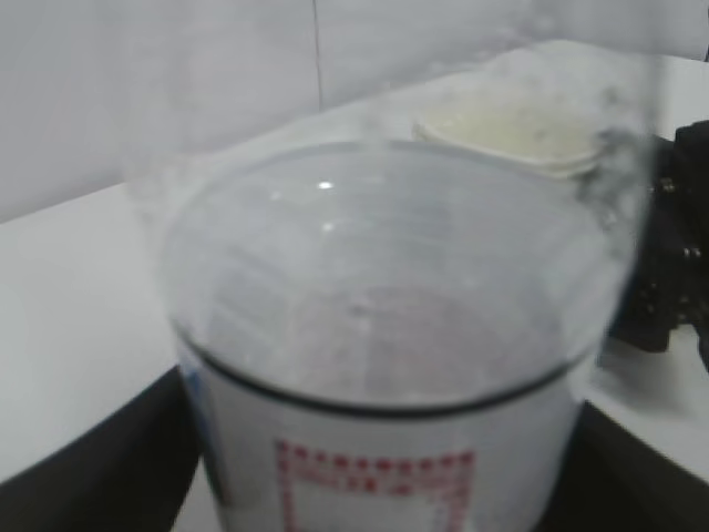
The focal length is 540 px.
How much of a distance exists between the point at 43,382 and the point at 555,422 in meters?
0.19

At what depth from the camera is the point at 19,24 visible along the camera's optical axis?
30.0 centimetres

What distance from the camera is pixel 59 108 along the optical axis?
33.2 centimetres

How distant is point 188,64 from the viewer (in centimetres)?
38.7

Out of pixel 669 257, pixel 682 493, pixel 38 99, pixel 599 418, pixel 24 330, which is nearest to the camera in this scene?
pixel 682 493

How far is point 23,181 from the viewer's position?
333 millimetres

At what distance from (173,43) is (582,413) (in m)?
0.36

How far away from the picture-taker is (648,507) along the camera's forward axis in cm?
7.1

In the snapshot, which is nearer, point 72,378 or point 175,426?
point 175,426

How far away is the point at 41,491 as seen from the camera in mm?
72

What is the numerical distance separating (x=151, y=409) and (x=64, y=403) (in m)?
0.13

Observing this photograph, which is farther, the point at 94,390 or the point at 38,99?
the point at 38,99

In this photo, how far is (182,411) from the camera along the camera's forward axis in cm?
10.4

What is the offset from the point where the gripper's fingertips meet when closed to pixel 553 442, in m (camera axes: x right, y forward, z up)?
(0.033, -0.022, 0.001)

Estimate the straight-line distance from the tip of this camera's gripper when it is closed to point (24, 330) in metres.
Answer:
0.19

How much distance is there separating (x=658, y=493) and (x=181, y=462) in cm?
8.1

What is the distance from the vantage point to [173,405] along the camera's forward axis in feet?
0.33

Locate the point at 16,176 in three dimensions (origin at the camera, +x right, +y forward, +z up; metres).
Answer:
(-0.202, 0.329, 0.043)

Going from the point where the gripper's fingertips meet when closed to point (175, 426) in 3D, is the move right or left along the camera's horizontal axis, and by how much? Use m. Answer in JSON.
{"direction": "left", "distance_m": 0.036}

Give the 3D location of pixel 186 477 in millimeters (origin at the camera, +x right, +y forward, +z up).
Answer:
(-33, 109, -46)

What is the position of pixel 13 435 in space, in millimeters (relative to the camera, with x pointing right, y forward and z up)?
(-118, 191, -65)

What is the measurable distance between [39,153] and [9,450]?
20.8 cm

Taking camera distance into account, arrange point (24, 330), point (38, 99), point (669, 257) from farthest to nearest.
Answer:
point (38, 99)
point (24, 330)
point (669, 257)

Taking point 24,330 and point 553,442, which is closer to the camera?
point 553,442

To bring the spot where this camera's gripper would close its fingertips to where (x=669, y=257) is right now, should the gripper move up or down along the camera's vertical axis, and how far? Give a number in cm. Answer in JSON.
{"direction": "up", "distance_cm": 3.2}

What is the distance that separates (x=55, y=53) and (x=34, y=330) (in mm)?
174

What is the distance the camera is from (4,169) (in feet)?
1.06
